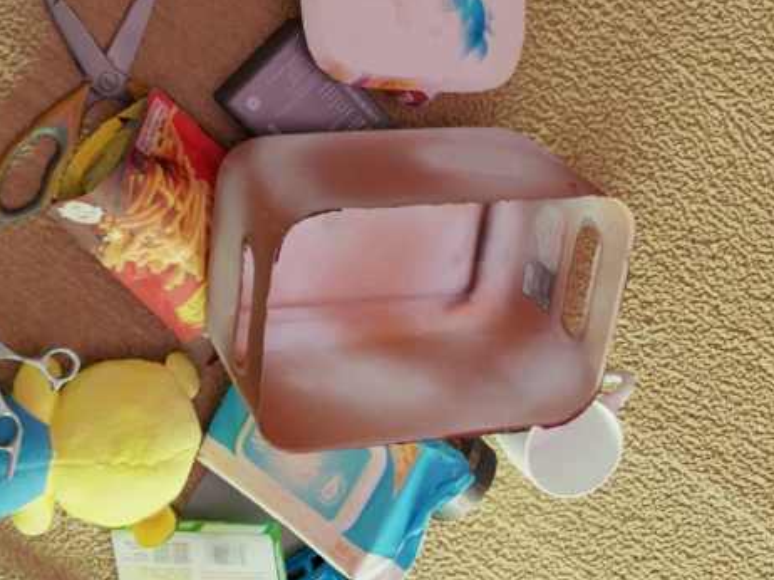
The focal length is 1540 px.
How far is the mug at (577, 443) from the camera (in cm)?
121.3
